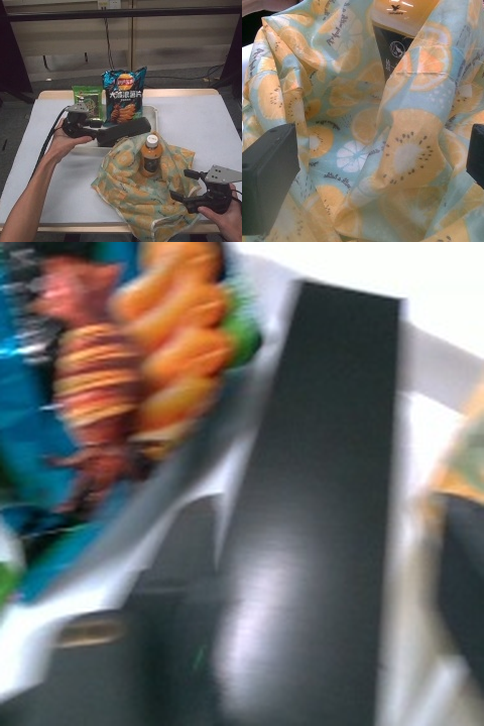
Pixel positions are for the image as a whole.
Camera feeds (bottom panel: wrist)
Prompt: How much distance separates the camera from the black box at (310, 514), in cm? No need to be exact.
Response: About 15 cm.

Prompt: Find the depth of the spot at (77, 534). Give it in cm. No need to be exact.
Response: About 18 cm.

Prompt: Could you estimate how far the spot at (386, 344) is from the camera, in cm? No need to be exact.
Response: About 21 cm.

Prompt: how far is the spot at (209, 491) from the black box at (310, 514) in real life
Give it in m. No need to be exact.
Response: About 0.08 m.

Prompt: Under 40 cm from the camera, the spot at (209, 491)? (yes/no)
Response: Yes.

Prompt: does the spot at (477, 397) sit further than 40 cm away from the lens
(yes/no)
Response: No.

